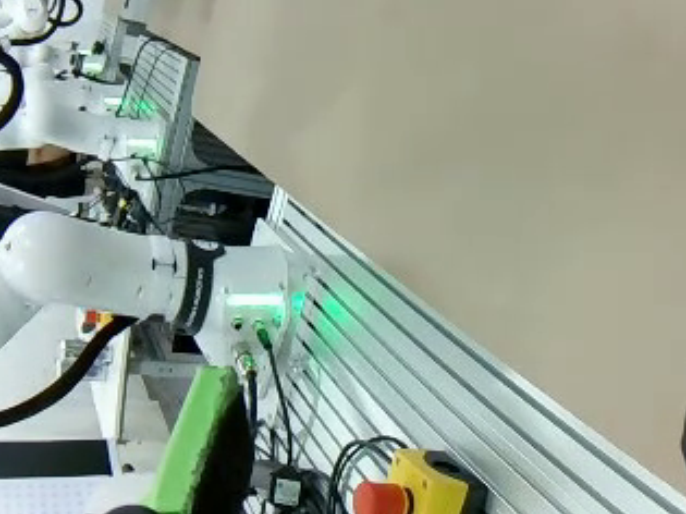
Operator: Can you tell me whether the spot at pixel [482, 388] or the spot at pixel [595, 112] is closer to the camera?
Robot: the spot at pixel [595, 112]
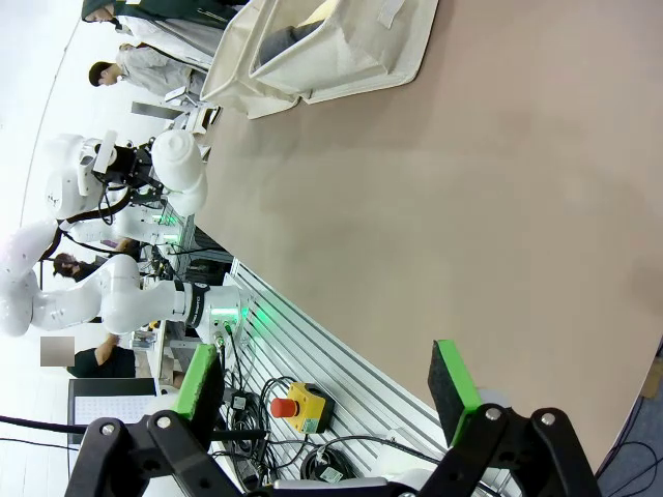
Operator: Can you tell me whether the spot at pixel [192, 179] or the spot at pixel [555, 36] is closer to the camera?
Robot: the spot at pixel [555, 36]
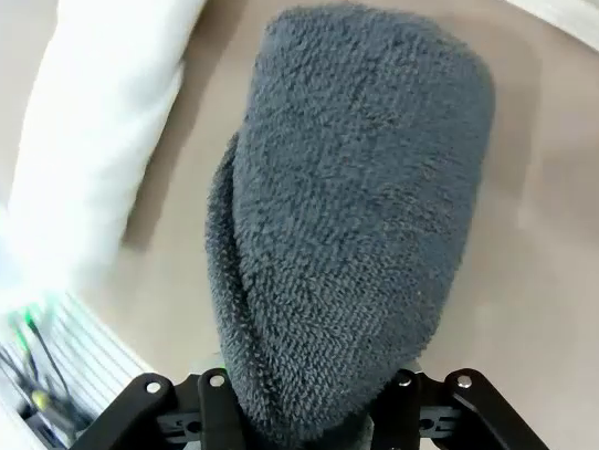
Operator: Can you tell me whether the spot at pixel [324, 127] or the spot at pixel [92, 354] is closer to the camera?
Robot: the spot at pixel [324, 127]
